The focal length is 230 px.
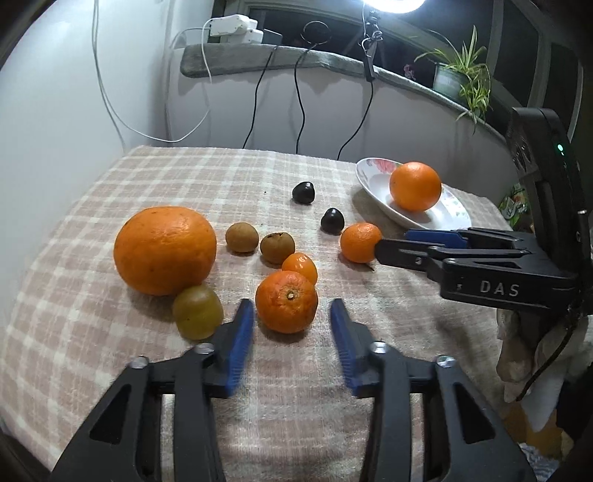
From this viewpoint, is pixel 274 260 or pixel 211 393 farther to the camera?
pixel 274 260

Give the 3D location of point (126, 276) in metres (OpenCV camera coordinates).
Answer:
(-0.098, 0.018, 0.108)

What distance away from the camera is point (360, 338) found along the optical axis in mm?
85

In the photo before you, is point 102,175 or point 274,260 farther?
point 102,175

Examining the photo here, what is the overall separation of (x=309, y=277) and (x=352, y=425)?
10.4 centimetres

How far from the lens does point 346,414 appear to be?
105mm

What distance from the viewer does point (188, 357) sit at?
7.1cm

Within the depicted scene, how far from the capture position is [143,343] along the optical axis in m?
0.115

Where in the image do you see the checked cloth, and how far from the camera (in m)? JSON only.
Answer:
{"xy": [185, 177], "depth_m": 0.258}

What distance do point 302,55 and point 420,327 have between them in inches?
20.10

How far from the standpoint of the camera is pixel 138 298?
13.6 centimetres

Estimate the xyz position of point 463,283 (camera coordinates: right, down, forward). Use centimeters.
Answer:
(7.8, 1.7, 8.2)

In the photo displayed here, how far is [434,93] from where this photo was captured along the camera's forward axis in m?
0.392

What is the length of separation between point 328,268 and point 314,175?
0.538 feet

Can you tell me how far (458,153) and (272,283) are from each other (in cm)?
70.6

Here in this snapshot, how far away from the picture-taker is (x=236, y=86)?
401 mm

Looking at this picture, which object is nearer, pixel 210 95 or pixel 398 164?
pixel 398 164

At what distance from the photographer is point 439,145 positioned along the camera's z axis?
19.68 inches

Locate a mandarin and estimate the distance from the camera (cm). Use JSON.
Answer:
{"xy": [286, 301], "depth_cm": 12.4}
